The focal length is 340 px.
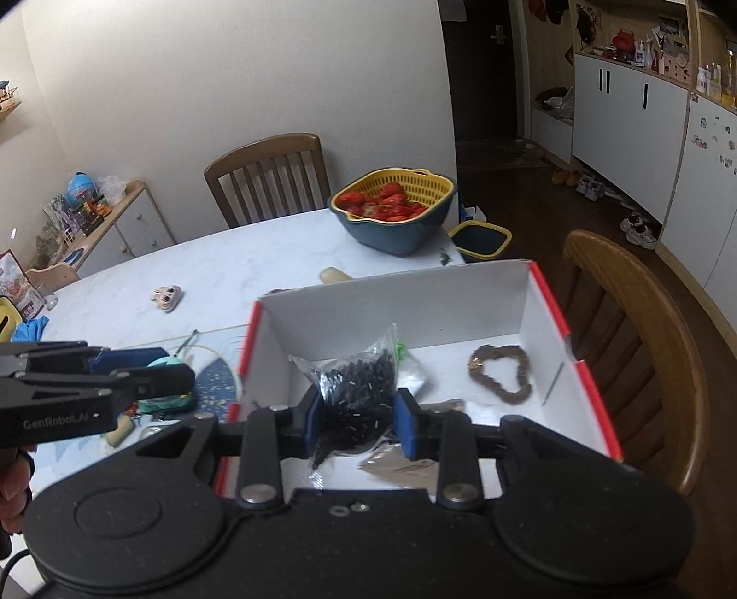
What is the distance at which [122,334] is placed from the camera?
0.532 meters

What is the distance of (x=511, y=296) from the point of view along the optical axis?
1.109 ft

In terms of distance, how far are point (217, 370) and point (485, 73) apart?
119.24 inches

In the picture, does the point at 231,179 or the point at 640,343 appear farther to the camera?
the point at 231,179

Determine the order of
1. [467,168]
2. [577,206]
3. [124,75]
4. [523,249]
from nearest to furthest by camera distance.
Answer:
1. [124,75]
2. [523,249]
3. [577,206]
4. [467,168]

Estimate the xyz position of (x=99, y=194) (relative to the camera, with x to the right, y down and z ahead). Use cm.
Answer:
(-109.2, -50.3, 105.8)

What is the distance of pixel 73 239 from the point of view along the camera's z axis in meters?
0.979

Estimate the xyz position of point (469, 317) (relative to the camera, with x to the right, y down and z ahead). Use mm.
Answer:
(118, 3, 362)

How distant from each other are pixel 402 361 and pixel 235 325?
27.4 cm

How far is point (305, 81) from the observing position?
3.363ft

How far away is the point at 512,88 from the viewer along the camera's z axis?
2.311m

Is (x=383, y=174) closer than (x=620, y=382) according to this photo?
Yes

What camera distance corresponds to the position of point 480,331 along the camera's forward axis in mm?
377

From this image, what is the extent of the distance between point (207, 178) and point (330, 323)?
1.070 m

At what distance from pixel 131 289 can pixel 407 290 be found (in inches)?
24.67

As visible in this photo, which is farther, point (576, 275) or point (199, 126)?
point (199, 126)

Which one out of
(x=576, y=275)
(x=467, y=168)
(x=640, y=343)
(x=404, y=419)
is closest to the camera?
(x=404, y=419)

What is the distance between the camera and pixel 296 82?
1025 millimetres

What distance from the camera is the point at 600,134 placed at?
1.590 metres

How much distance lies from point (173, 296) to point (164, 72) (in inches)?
40.49

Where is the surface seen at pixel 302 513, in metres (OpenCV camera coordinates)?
(-0.010, 0.034, 0.051)

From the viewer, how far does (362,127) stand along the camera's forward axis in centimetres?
117.8

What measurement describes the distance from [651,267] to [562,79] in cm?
184.1
